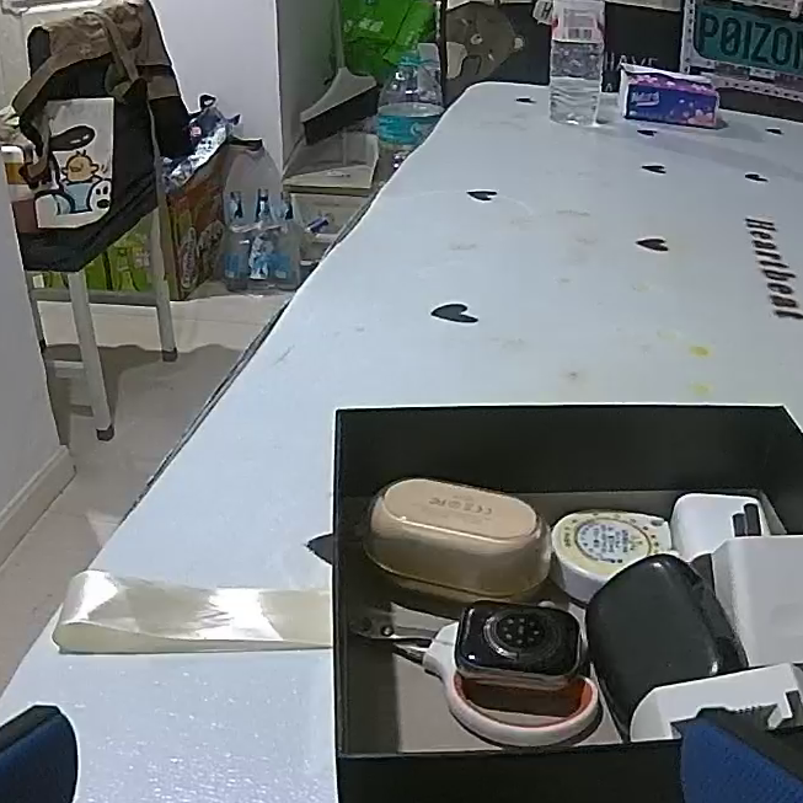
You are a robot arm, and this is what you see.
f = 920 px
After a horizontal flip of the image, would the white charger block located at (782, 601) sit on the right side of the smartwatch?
no

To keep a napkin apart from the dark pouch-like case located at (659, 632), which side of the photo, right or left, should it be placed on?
left

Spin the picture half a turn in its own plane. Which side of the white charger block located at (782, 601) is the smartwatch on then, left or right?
right

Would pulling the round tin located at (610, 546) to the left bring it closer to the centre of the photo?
yes

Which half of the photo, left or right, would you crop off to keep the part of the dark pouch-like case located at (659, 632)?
left

